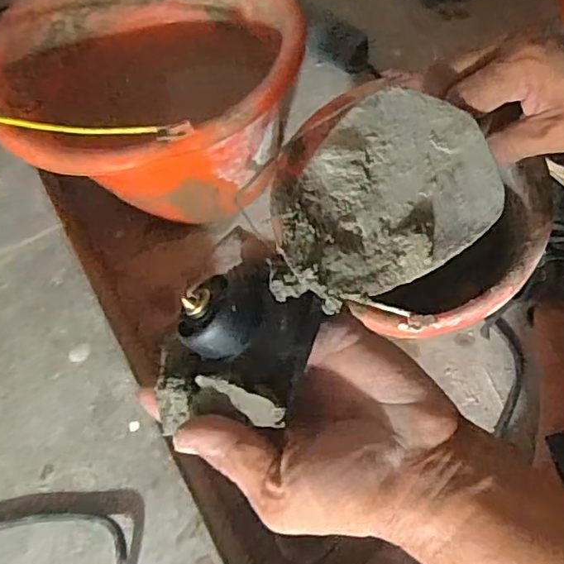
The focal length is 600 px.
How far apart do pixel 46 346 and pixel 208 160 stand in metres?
0.22

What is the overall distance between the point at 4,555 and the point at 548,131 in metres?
0.48

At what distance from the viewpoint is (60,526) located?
501 millimetres

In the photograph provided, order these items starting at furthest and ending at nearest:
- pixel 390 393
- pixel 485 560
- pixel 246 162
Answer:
pixel 246 162, pixel 390 393, pixel 485 560

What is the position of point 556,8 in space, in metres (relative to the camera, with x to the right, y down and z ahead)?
(0.409, -0.409, 0.794)

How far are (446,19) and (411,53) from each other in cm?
10.1

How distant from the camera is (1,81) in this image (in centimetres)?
61.8

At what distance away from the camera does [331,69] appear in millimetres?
775

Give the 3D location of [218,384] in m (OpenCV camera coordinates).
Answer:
(-0.027, 0.049, 0.315)

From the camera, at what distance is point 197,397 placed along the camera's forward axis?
32.8 cm

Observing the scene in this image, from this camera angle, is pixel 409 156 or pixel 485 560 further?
pixel 409 156

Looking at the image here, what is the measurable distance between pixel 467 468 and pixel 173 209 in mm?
469

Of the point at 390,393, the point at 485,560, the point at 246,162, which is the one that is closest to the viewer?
the point at 485,560

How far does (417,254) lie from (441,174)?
52mm

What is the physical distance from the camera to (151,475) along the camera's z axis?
510mm

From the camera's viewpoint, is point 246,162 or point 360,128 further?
point 246,162

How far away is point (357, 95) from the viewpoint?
54.3 cm

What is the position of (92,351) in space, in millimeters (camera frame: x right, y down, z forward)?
(-153, 55, 564)

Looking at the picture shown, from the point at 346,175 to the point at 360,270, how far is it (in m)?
0.05

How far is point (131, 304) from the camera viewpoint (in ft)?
2.25

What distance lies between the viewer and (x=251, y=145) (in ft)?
2.02

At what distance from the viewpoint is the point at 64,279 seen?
0.60 meters
